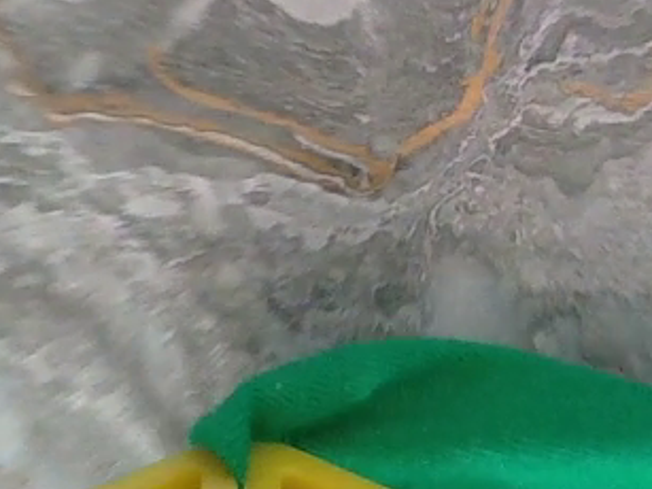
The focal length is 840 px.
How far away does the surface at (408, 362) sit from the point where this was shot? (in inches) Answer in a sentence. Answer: The surface at (408, 362) appears at a camera distance of 5.8 inches.
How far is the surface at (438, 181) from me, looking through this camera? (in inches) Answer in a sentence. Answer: Seen from the camera, the surface at (438, 181) lies at a depth of 6.0 inches.
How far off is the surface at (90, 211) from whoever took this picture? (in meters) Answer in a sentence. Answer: The surface at (90, 211) sits 0.153 meters from the camera.
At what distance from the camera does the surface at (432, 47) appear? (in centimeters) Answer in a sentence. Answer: From the viewpoint of this photo, the surface at (432, 47) is 15.2 centimeters away.
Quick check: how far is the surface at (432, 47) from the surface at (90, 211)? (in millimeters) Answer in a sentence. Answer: A string stretched from the surface at (432, 47) to the surface at (90, 211) would measure 70 millimeters.
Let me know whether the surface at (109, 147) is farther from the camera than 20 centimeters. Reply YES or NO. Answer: NO.
